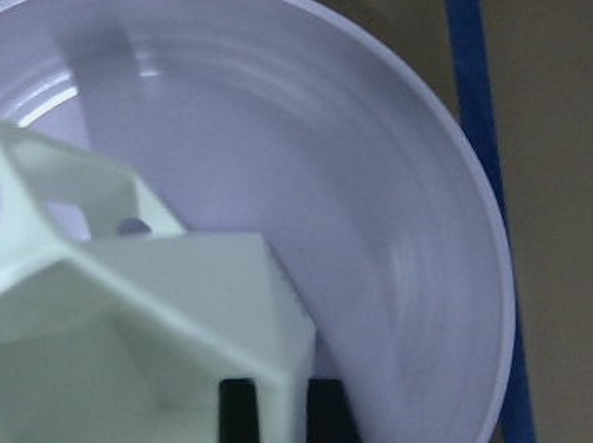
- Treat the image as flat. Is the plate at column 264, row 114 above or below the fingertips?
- The plate at column 264, row 114 appears above the fingertips in the image.
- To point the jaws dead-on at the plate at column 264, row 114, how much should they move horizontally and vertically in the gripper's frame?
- The gripper should go 0.2 cm to the left and 5.7 cm up.
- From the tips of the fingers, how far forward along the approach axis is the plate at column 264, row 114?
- Close to 7.6 cm.
